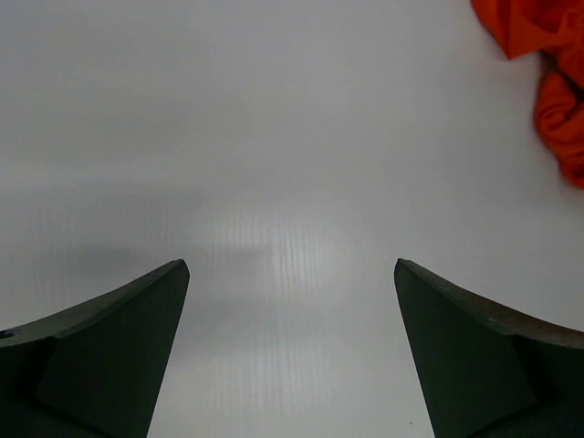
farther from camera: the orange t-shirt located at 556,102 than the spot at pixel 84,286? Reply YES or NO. YES
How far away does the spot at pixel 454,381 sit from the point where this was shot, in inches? ~3.8 in
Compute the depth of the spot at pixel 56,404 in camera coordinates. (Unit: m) ~0.069 m
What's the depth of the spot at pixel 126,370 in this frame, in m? ~0.098 m
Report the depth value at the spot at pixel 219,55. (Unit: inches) ~10.5 in
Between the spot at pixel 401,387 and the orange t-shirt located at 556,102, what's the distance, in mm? ~313 mm
